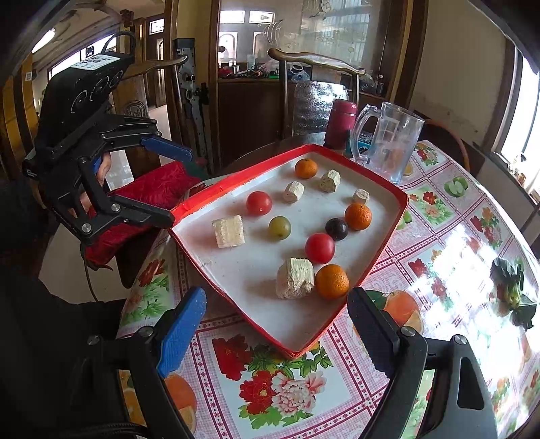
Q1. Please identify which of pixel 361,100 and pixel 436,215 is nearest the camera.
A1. pixel 436,215

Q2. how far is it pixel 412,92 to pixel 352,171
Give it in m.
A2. 1.660 m

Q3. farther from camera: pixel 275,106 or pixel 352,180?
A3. pixel 275,106

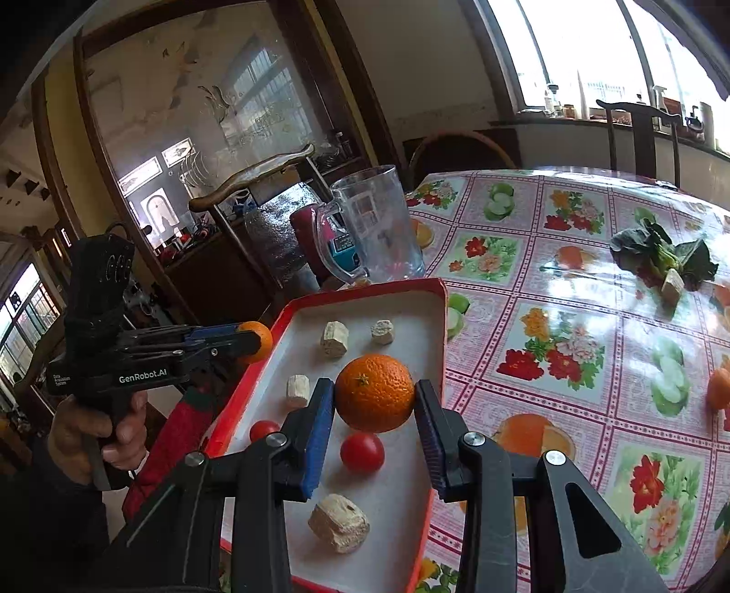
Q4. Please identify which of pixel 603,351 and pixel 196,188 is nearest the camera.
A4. pixel 603,351

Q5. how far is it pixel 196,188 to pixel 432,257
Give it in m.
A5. 1.257 m

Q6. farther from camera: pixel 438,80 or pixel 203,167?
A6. pixel 438,80

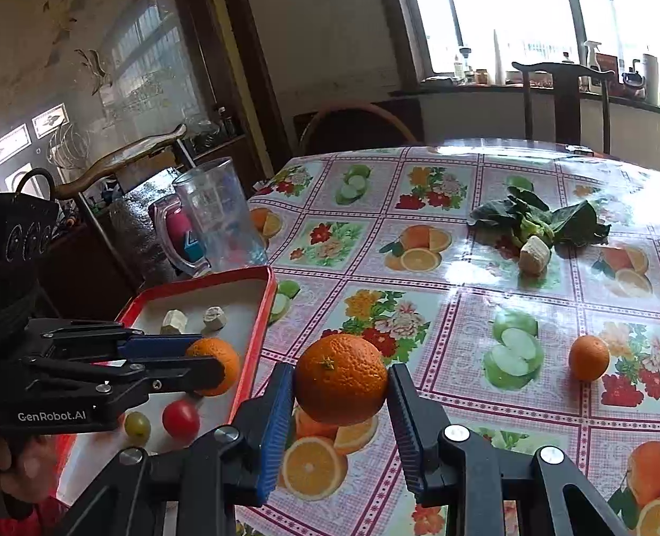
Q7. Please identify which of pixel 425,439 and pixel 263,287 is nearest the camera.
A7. pixel 425,439

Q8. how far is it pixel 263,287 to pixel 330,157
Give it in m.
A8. 0.295 m

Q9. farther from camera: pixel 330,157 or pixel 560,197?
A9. pixel 330,157

